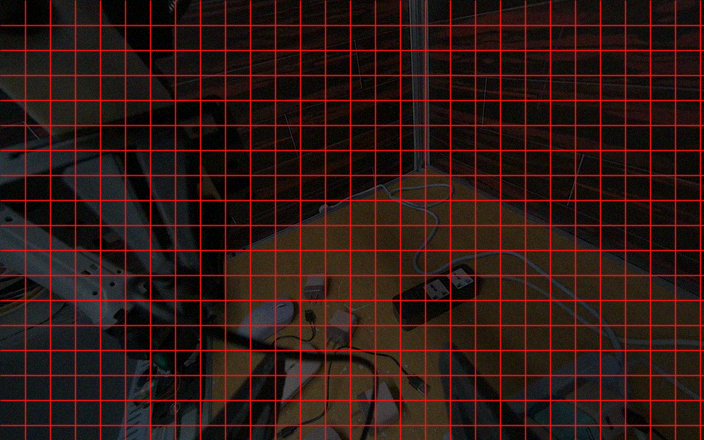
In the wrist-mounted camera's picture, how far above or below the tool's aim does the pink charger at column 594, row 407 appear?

Down 17.7 cm.

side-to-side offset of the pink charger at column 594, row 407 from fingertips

Right 23.4 cm.

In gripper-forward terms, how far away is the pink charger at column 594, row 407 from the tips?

Approx. 7.8 cm.

